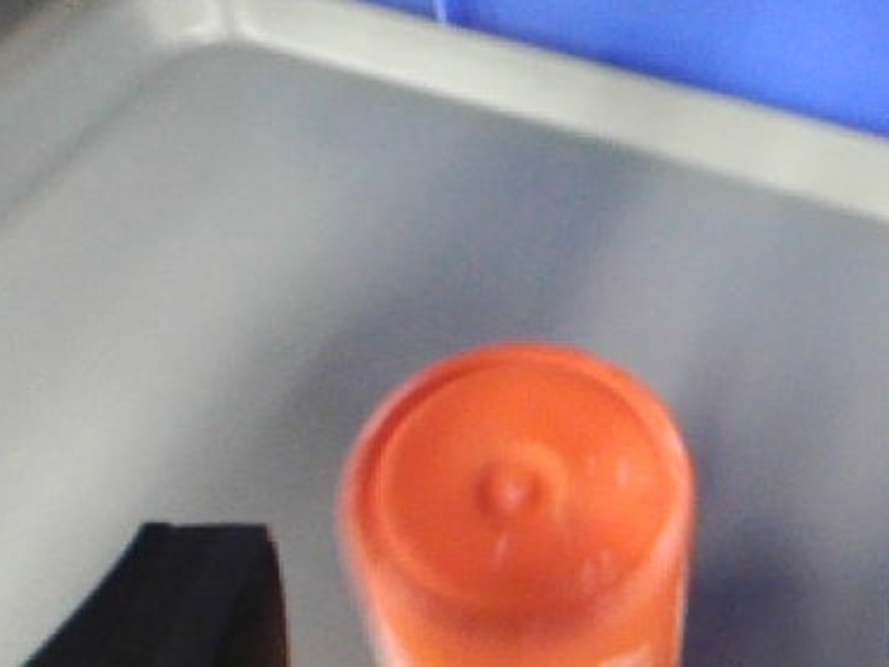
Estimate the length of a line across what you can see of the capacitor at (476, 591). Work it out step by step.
Physical size ≈ 4.4 cm
Endpoints: (353, 580), (683, 612)
Size in pixels = sqrt((683 - 353)^2 + (612 - 580)^2) = 332 px
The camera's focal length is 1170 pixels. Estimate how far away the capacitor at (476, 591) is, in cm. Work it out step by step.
Depth = focal length * physical size / size in pixels = 1170 * 4.4 / 332 = 15.5 cm
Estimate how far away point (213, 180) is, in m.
0.307
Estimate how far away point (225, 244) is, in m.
0.292
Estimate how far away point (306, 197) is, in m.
0.301
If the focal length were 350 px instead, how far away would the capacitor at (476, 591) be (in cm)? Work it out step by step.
Depth = focal length * physical size / size in pixels = 350 * 4.4 / 332 = 4.6 cm
